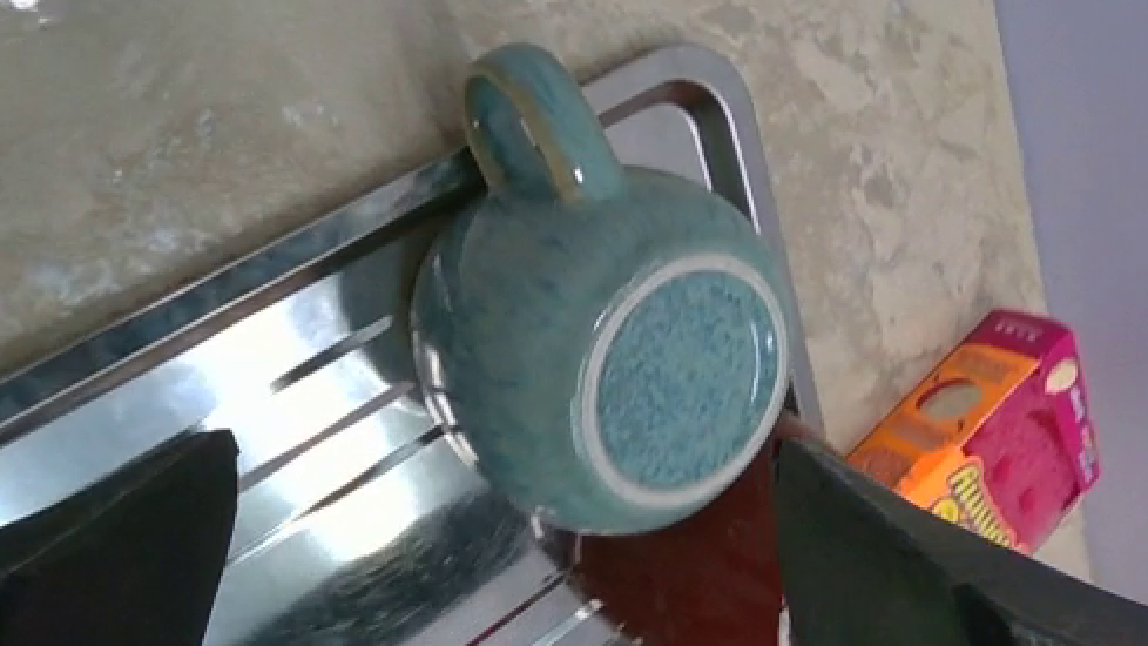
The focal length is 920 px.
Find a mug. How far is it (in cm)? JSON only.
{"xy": [599, 313], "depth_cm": 22.5}
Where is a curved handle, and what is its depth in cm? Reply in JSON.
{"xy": [538, 139], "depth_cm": 23.5}
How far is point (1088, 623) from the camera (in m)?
0.077
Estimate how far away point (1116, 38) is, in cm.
38.1
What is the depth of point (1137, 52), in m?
0.377
